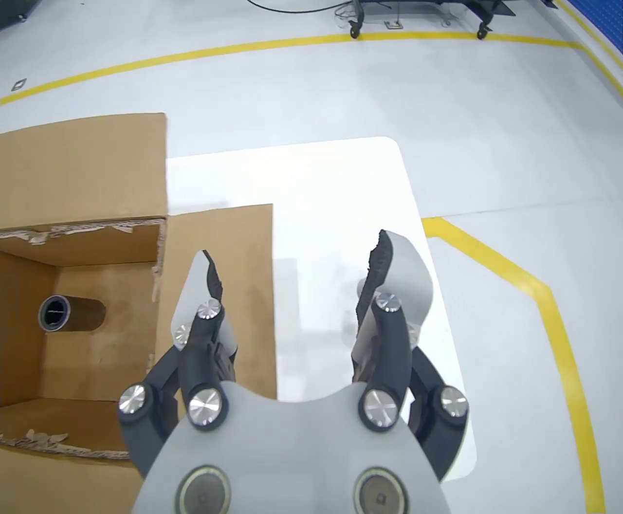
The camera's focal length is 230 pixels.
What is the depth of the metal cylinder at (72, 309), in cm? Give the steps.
Physical size ≈ 5.0 cm
Endpoints: (72, 296), (72, 331)
Apparent size = 331 − 296 = 35 px
Depth = focal length × physical size ÷ apparent size = 230 × 5.0 ÷ 35 = 32.9 cm
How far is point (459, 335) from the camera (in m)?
0.879
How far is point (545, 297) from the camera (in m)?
0.906
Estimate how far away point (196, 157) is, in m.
0.467
